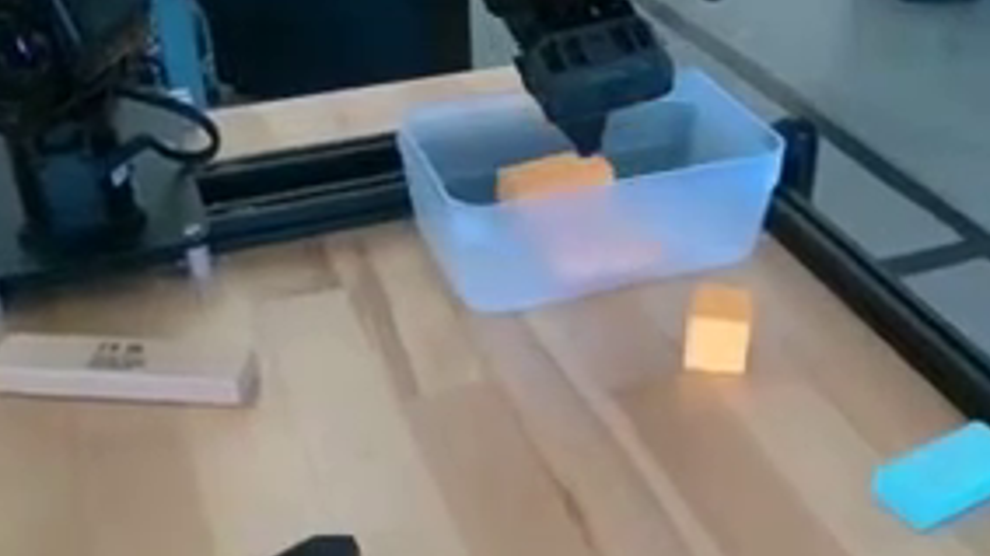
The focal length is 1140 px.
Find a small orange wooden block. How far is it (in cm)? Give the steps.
Pixel: (722, 316)
Opposite edges: (718, 284), (718, 372)
Span in the image = 372 - 284 = 88 px
True span ~ 4.2 cm
Depth = focal length * true span / span in the image = 1140 * 4.2 / 88 = 54.4 cm
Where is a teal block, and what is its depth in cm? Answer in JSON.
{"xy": [963, 470], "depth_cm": 48.3}
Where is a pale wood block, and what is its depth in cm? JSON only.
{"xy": [99, 368], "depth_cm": 53.3}
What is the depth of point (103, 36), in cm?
55.3
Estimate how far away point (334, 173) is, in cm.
68.7
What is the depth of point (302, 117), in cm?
76.2
